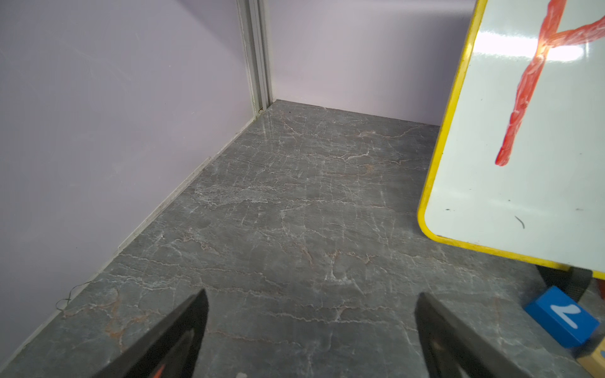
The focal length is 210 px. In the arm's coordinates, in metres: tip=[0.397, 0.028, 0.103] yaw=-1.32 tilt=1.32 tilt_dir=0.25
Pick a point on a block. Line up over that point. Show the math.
Block: at (553, 310)
Going straight down, the gripper lands at: (302, 359)
Gap right in the picture ≈ 0.192 m
Gap up in the picture ≈ 0.025 m
Picture right, in the arm's axes = (cos(yaw), sin(yaw)) = (cos(-1.32), sin(-1.32)) = (0.248, -0.969)
Picture up, in the arm's axes = (-sin(yaw), cos(yaw)) = (0.969, 0.248)
Move = gap right × picture right + gap up × picture up = 0.192 × (0.248, -0.969) + 0.025 × (0.969, 0.248) = (0.072, -0.180) m
Target = tip + move = (0.397, 0.028) + (0.072, -0.180) = (0.469, -0.152) m
Length of the move = √(0.072² + (-0.180)²) = 0.194 m
Lined up before the move (within 0.02 m)? 0.194 ≥ 0.02, so no
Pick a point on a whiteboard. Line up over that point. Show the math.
Whiteboard: at (513, 196)
Going straight down, the gripper lands at: (302, 359)
Gap right in the picture ≈ 0.176 m
Gap up in the picture ≈ 0.089 m
Picture right, in the arm's axes = (cos(yaw), sin(yaw)) = (cos(-1.32), sin(-1.32)) = (0.248, -0.969)
Picture up, in the arm's axes = (-sin(yaw), cos(yaw)) = (0.969, 0.248)
Move = gap right × picture right + gap up × picture up = 0.176 × (0.248, -0.969) + 0.089 × (0.969, 0.248) = (0.130, -0.148) m
Target = tip + move = (0.397, 0.028) + (0.130, -0.148) = (0.527, -0.120) m
Length of the move = √(0.130² + (-0.148)²) = 0.197 m
Lined up before the move (within 0.02 m)? 0.197 ≥ 0.02, so no
